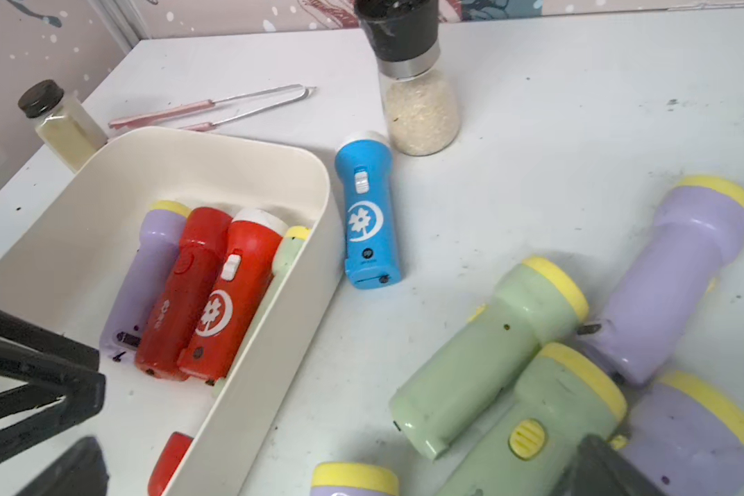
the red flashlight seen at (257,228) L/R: Left.
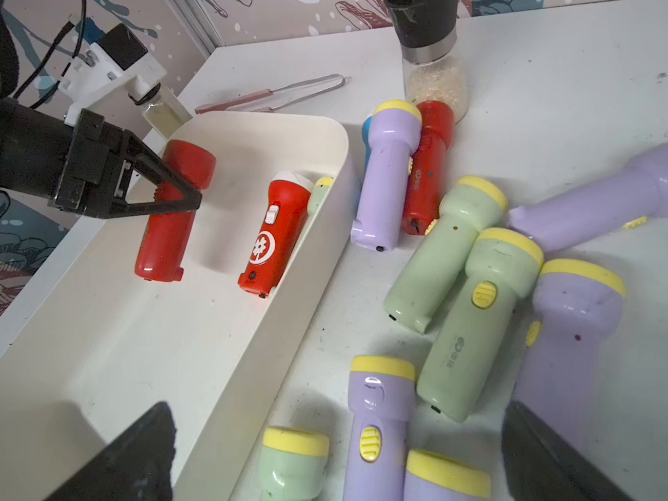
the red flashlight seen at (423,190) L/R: Right.
